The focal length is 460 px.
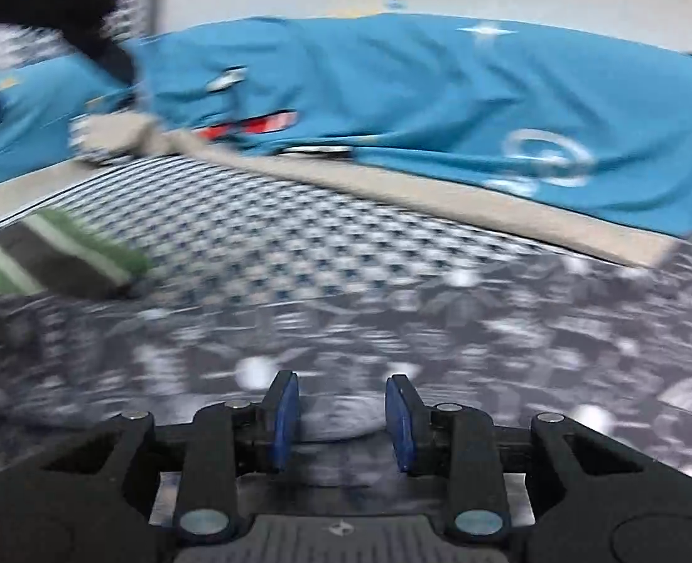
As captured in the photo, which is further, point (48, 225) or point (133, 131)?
point (133, 131)

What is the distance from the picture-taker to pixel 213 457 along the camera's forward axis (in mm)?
74

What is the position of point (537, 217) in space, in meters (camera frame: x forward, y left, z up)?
(0.353, -0.154, 0.051)

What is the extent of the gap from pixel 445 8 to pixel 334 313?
1.274ft

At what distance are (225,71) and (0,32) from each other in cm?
37.3

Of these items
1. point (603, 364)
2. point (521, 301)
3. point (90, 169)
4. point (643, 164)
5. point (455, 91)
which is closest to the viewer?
point (603, 364)

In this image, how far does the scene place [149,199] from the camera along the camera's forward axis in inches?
17.75

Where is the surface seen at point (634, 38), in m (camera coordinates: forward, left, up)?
(0.344, -0.279, 0.232)

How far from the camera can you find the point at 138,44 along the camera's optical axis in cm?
60.2

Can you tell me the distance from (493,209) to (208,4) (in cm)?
57.3

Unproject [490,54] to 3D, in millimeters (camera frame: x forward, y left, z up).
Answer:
(368, -128, 200)

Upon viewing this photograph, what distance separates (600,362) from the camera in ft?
0.69

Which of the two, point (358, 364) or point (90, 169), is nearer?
point (358, 364)

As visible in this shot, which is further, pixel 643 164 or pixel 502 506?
pixel 643 164

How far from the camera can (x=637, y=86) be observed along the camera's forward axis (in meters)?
0.31

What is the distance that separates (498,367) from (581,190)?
21.0cm

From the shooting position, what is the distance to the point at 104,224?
40.8cm

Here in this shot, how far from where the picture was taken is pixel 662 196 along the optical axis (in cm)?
30.4

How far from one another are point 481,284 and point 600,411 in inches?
3.98

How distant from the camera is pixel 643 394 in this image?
0.19 meters

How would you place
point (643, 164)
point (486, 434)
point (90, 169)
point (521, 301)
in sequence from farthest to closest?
1. point (90, 169)
2. point (643, 164)
3. point (521, 301)
4. point (486, 434)

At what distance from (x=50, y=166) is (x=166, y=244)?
12.60 inches

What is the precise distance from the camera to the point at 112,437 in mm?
79
